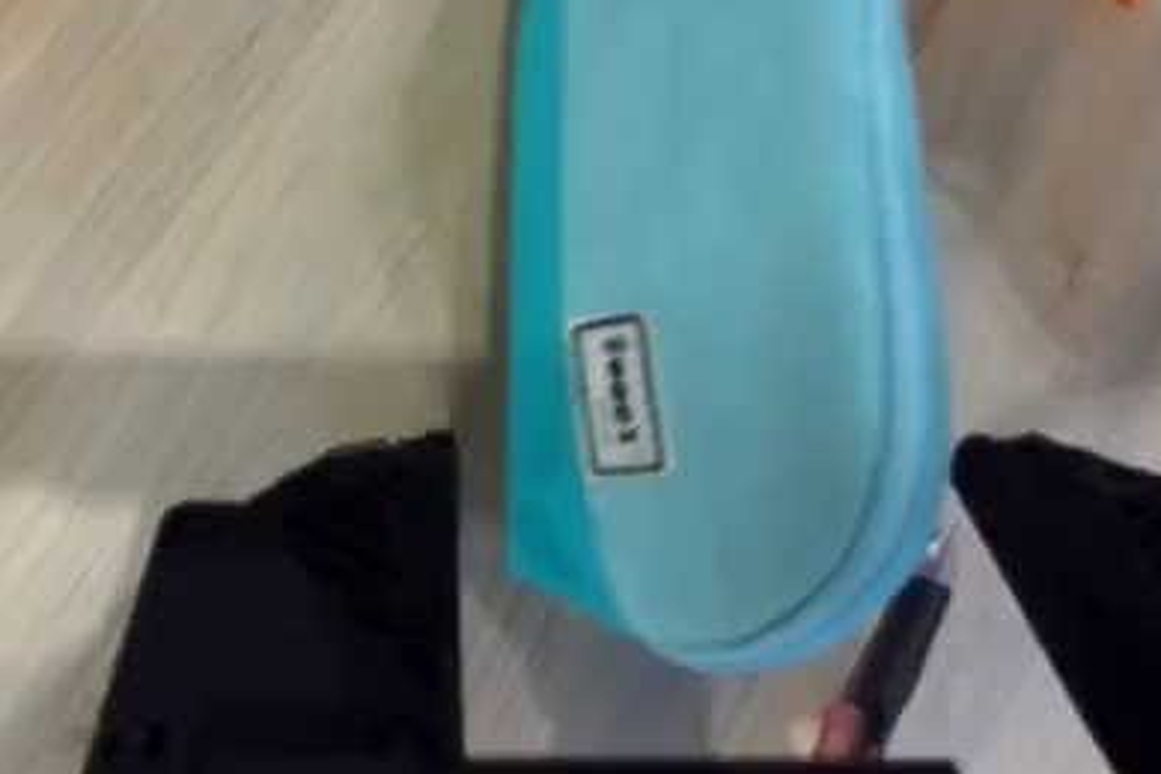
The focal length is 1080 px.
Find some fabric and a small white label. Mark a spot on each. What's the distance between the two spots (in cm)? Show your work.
Fabric: pixel (727, 418), depth: about 20.2 cm
Small white label: pixel (608, 340), depth: about 21.9 cm
Offset across the image: about 2.5 cm
Depth offset = 21.9 - 20.2 = 1.7 cm
Straight-line distance = sqrt(offset across the image^2 + depth offset^2) = sqrt(2.5^2 + 1.7^2) = 3.0 cm
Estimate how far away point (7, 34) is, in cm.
24.8
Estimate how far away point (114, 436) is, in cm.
24.3
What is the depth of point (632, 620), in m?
0.22
